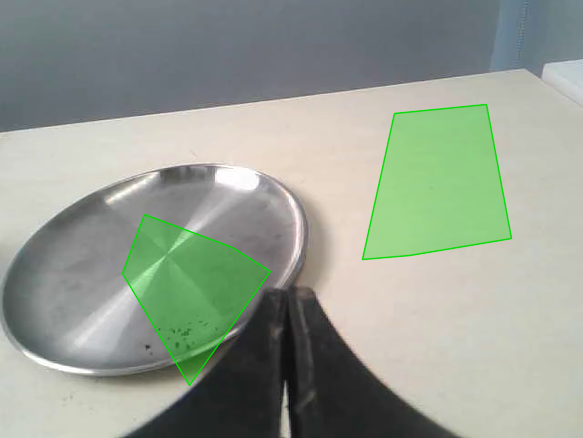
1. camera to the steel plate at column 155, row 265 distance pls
About 39.8 cm.
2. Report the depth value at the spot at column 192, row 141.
About 58.8 cm.
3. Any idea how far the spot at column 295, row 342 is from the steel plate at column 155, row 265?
About 33.3 cm.
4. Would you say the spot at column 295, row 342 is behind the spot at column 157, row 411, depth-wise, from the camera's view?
No.
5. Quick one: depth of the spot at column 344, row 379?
About 7.5 cm.
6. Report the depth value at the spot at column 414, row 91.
About 63.7 cm.
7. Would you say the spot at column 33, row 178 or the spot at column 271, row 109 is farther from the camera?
The spot at column 271, row 109.
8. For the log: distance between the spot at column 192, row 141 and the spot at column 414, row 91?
About 31.7 cm.
